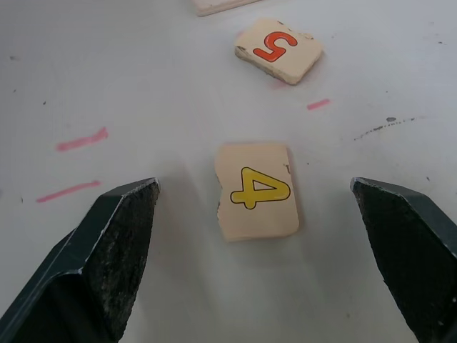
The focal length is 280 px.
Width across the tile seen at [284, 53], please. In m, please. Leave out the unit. 0.036
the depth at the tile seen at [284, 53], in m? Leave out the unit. 0.126
